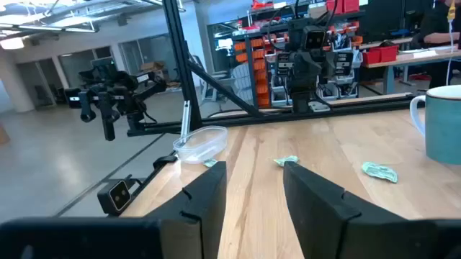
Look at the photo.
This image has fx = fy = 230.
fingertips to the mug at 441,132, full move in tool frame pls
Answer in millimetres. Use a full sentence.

The gripper should go 339 millimetres to the right, 82 millimetres down and 266 millimetres forward.

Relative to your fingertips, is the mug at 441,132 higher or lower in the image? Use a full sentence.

In the image, the mug at 441,132 appears higher than the fingertips.

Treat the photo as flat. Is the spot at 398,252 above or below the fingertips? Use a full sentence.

In the photo, the spot at 398,252 is below the fingertips.

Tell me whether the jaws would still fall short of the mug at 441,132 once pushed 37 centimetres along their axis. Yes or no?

No.

